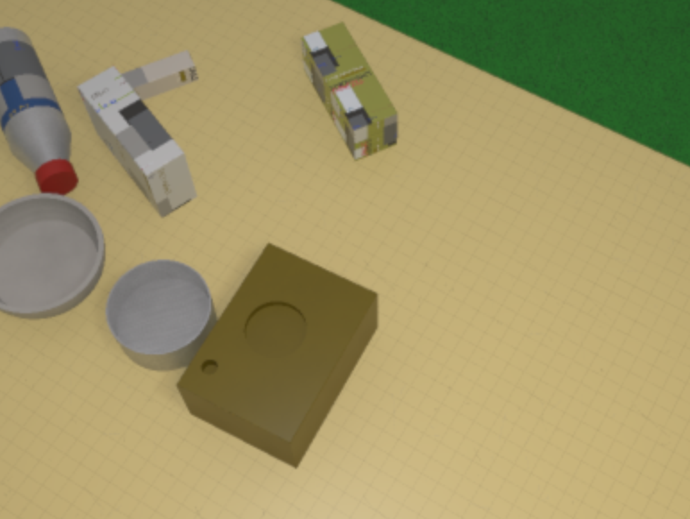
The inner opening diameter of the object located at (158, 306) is 7.3cm.
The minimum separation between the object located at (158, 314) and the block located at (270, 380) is 1.5cm.
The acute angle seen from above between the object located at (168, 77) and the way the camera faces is 69°.
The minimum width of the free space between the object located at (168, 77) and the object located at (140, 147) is 0.8cm.
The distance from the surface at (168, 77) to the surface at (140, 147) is 11.0cm.
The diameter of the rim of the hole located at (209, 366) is 1.1cm.
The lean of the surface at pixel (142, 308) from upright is 90°.
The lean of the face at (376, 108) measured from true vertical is 89°.
